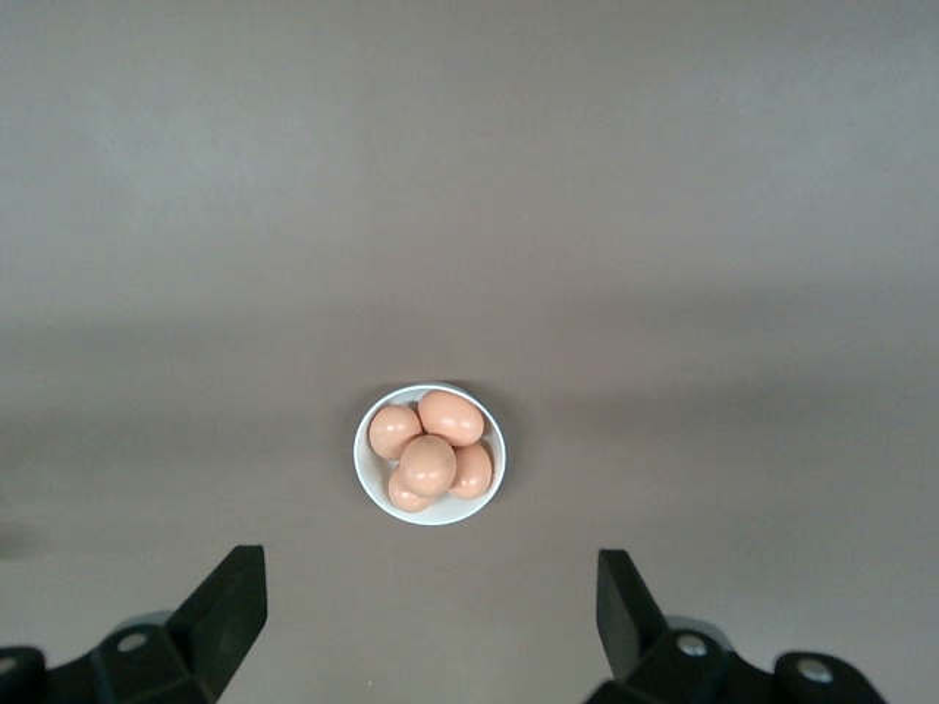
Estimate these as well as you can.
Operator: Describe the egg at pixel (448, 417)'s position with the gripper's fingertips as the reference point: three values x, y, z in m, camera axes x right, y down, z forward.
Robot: (-0.008, -0.011, 0.277)
